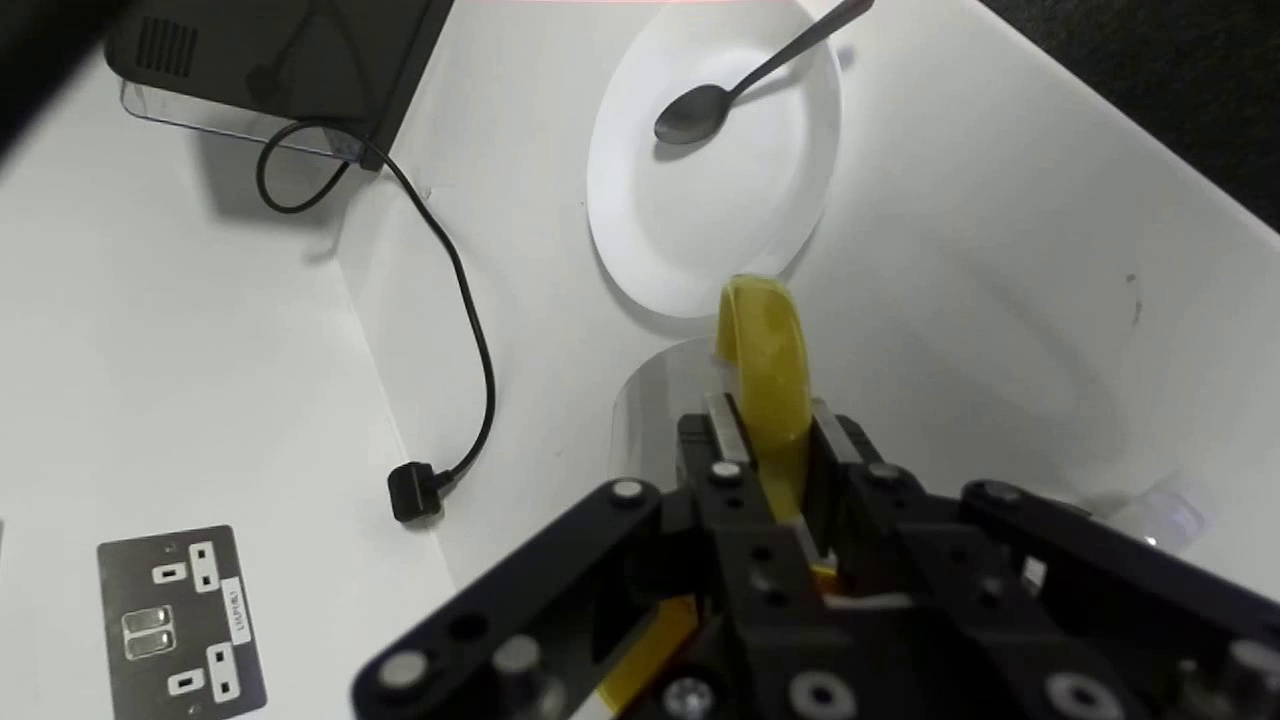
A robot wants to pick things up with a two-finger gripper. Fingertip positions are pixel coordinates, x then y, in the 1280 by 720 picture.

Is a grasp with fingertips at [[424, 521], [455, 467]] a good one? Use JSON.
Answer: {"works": false, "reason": "blocked"}

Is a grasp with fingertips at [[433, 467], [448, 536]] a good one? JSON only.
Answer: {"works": false, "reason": "finger_hits_object"}

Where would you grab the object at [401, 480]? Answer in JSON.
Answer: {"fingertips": [[416, 455], [449, 520]]}

